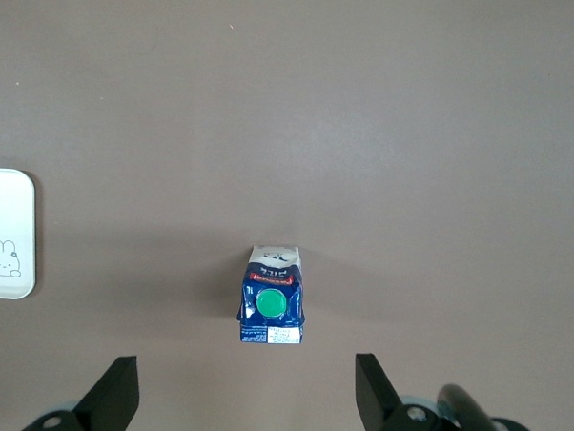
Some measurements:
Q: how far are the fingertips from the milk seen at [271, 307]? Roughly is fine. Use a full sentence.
From the fingertips, the distance to the milk seen at [271, 307] comes to 26 cm.

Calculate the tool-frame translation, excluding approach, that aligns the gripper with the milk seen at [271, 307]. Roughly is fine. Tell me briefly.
Move 1 cm right and 6 cm down.

